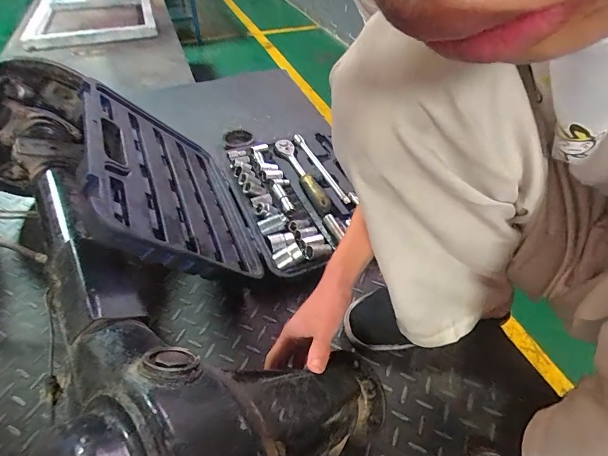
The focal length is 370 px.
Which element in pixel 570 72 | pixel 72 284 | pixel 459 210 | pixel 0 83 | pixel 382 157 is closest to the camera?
pixel 570 72

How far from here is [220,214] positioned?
66.3 centimetres

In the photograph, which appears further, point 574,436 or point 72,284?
point 72,284

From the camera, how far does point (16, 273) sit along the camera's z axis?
2.210 feet

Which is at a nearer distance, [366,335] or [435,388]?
[435,388]

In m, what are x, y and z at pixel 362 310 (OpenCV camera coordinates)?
(0.091, 0.128, 0.578)

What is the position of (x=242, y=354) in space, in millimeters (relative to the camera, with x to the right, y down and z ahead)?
(-89, 184, 544)

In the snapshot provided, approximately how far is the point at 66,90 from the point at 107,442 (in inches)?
27.29

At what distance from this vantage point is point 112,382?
0.941 ft

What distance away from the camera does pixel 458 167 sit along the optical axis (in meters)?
0.249

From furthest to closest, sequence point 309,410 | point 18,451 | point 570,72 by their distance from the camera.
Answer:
point 18,451
point 309,410
point 570,72

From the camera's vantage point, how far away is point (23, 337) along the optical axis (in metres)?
0.562

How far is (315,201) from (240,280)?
216 mm

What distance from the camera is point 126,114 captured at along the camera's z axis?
656 mm

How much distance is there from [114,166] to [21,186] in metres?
0.386

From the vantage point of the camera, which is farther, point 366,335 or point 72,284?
point 366,335

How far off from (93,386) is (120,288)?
0.122 m

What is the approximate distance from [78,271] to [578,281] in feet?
1.677

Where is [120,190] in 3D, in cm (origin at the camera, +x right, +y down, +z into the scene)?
(-23.3, -4.8, 47.5)

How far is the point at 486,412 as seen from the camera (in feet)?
1.592

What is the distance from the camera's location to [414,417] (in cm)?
48.3

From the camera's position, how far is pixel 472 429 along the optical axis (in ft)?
1.549

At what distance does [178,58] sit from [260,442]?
1.881m
